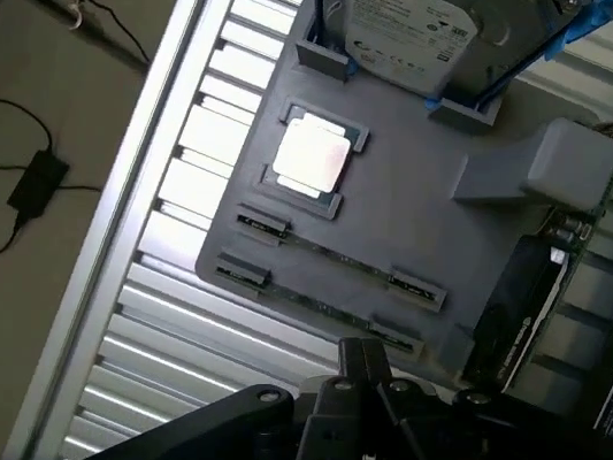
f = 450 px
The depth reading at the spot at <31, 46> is 122.2 cm.
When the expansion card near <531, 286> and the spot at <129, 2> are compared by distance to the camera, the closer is the expansion card near <531, 286>.
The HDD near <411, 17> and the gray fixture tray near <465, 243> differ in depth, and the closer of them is the HDD.
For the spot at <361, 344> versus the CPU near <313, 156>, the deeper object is the CPU near <313, 156>.
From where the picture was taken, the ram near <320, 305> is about 31.2 cm away.
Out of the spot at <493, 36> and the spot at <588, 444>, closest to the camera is the spot at <588, 444>.
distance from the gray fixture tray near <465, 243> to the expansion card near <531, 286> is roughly 7.3 cm
